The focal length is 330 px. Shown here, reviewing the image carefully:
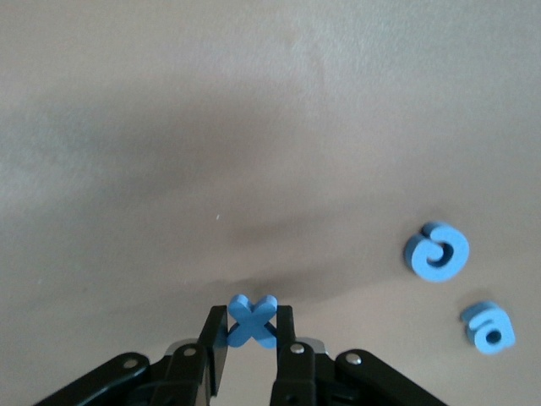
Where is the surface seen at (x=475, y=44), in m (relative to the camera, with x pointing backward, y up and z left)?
(-0.150, 0.074, -0.094)

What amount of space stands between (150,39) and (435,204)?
0.528 feet

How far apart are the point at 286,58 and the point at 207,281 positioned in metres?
0.119

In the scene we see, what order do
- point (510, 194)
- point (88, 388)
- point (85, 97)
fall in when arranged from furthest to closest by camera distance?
point (510, 194), point (85, 97), point (88, 388)

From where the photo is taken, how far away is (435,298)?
192 mm

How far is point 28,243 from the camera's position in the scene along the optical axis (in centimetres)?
16.5

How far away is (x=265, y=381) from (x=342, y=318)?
6.4 centimetres

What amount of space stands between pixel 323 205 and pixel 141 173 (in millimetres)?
92

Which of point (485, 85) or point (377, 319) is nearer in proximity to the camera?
point (485, 85)

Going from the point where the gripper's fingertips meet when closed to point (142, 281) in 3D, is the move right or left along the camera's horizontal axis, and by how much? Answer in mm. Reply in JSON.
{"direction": "left", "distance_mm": 59}

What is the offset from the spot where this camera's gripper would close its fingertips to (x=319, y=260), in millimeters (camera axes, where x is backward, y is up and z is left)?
(-15, 29, -37)

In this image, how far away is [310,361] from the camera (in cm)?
11.0

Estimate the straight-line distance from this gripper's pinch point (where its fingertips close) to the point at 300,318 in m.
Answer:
0.038

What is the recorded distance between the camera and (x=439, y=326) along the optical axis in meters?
0.198

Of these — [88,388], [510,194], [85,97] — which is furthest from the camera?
[510,194]

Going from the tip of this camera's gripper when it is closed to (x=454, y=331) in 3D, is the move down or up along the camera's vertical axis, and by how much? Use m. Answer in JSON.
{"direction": "down", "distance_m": 0.019}

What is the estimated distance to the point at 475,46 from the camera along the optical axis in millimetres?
151

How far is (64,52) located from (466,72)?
18.3 cm

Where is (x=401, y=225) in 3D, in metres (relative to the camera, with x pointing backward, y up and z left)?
(-0.176, -0.011, -0.069)

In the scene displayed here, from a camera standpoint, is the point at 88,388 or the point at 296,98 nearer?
the point at 88,388

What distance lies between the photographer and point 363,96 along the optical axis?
0.154 meters

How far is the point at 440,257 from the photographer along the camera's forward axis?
0.181 meters

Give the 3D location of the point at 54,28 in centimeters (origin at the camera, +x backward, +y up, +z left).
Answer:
(-13.7, 7.5, 9.2)

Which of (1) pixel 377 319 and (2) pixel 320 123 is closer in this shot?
(2) pixel 320 123

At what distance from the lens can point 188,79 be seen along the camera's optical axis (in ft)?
0.482

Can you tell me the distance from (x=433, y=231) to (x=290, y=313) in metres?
0.088

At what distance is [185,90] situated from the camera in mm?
148
